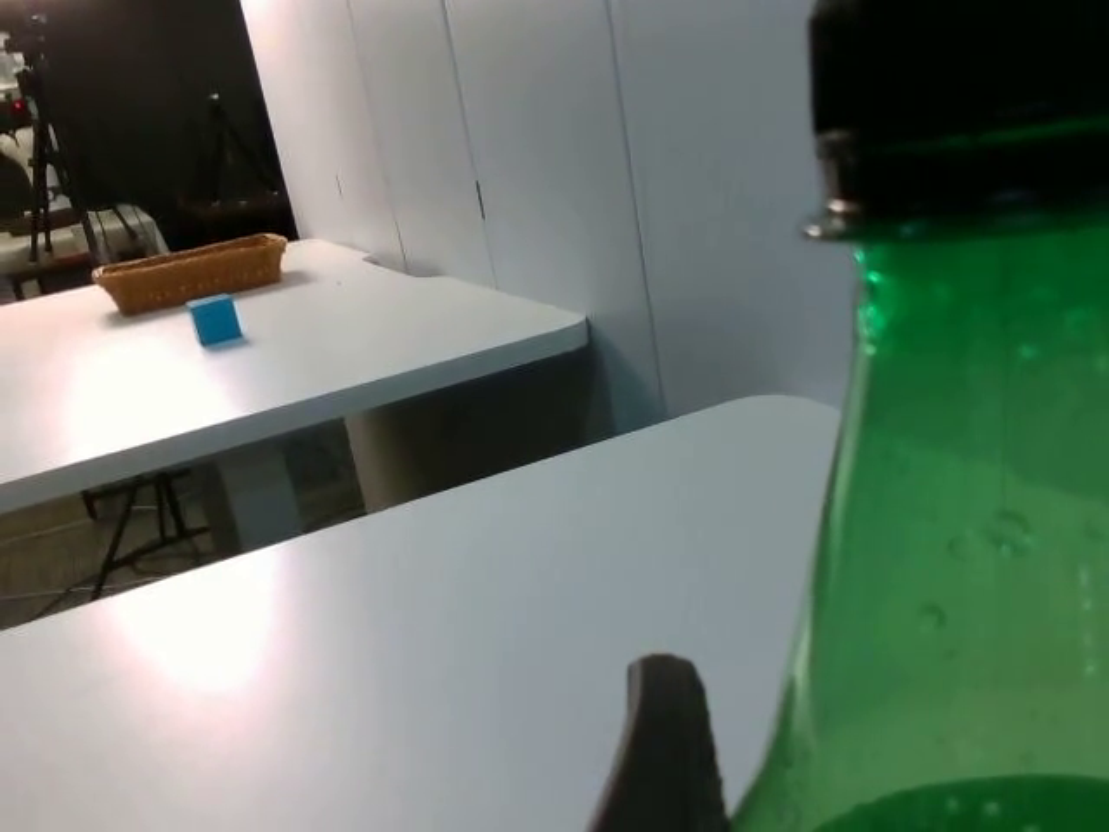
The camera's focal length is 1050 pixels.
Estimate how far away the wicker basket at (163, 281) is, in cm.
158.4
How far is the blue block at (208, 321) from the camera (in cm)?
124.5
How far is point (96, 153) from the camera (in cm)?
429.3
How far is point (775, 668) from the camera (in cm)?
43.2
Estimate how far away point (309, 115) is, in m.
1.957
